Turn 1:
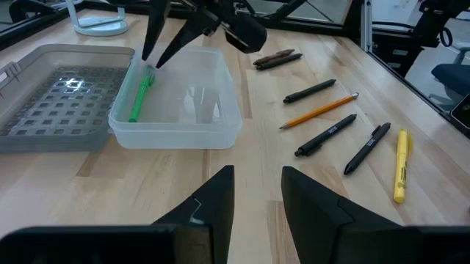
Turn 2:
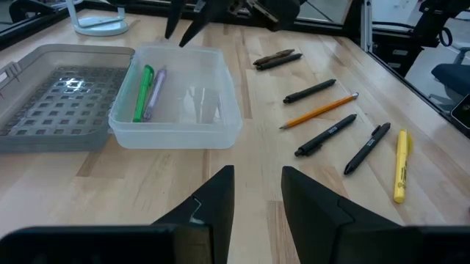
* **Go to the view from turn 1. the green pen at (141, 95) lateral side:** left
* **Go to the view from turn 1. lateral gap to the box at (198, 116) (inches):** left: 2.5
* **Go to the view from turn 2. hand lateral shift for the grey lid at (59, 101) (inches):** left: 9.5
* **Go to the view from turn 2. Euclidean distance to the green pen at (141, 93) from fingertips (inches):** 10.4
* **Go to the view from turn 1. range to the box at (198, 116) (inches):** 12.6
